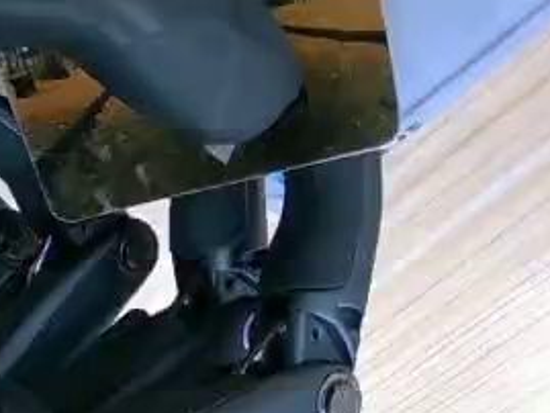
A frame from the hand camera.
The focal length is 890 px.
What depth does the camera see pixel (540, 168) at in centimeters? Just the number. 19.4
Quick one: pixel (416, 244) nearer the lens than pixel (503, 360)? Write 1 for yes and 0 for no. 1
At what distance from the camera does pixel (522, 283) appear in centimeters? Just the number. 22.1
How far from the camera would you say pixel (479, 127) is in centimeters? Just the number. 18.5
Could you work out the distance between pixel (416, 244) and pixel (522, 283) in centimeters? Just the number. 3.4
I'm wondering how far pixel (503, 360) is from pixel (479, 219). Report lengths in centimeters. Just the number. 5.8
